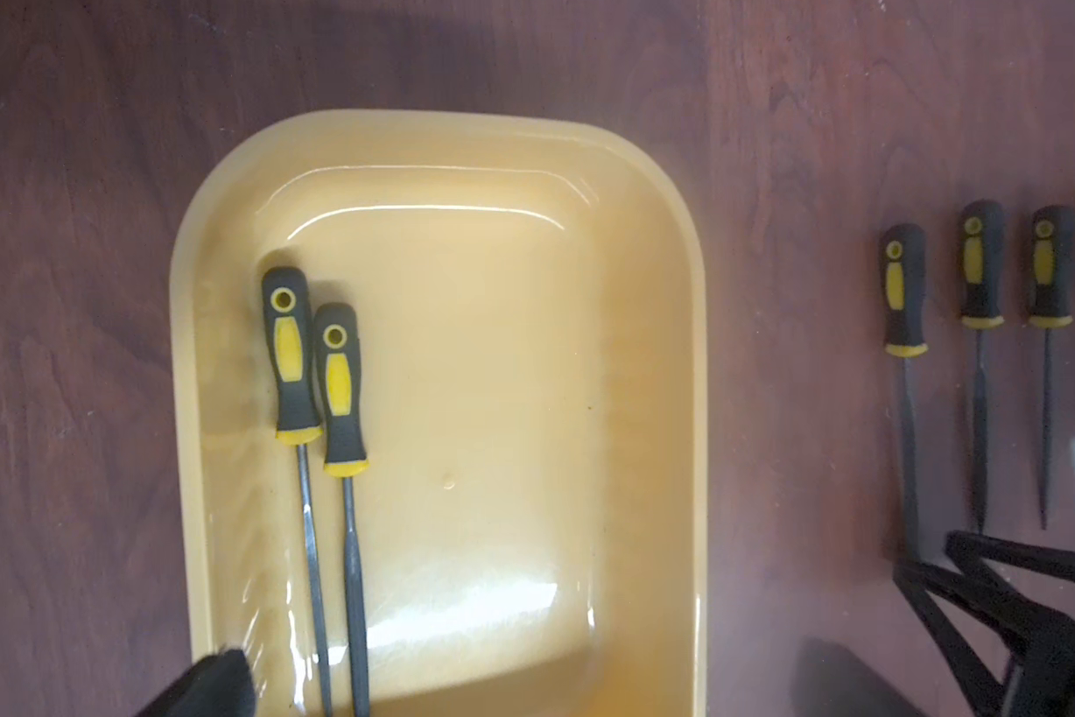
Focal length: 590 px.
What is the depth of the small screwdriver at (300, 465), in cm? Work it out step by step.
Actual span ≈ 17.1 cm
Opposite edges: (282, 267), (323, 713)
Span in pixels = √((323 − 282)² + (713 − 267)²) = 448 px
Distance = focal length × actual span ÷ span in pixels = 590 × 17.1 ÷ 448 = 22.5 cm
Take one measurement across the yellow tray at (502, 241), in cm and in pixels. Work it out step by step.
Actual span ≈ 16.7 cm
Opposite edges: (181, 478), (705, 478)
Span in pixels = 705 − 181 = 524 px
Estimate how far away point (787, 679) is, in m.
0.307
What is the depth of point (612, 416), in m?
0.263
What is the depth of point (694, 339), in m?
0.207
